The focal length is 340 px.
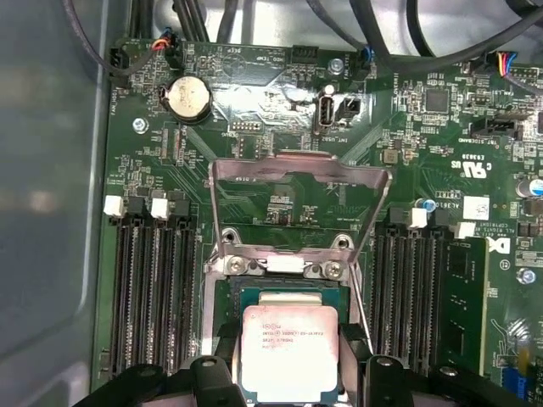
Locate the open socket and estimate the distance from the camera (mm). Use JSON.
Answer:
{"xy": [264, 283], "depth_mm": 157}

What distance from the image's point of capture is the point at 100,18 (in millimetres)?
157

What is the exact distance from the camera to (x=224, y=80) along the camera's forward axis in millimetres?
167

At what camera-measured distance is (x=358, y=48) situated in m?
0.141

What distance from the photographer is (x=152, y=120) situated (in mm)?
166

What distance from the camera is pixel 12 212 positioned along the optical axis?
0.360ft

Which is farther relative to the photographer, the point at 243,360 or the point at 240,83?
the point at 240,83

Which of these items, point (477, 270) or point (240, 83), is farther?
point (240, 83)

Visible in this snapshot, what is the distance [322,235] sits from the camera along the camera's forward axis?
0.166 meters

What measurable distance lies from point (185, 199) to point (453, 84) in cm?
14.8

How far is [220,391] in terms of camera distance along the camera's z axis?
0.287 feet

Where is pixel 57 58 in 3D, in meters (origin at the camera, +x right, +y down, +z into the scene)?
(-0.083, -0.058, 0.128)

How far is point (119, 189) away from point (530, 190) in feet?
0.659

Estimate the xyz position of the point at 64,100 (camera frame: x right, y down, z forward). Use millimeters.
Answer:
(-84, -43, 134)

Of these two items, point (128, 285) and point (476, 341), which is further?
point (128, 285)

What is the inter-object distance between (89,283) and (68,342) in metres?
0.026

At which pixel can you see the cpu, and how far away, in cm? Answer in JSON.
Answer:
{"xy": [288, 353], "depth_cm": 14.6}

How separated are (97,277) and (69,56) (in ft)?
0.326

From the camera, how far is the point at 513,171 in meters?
0.169
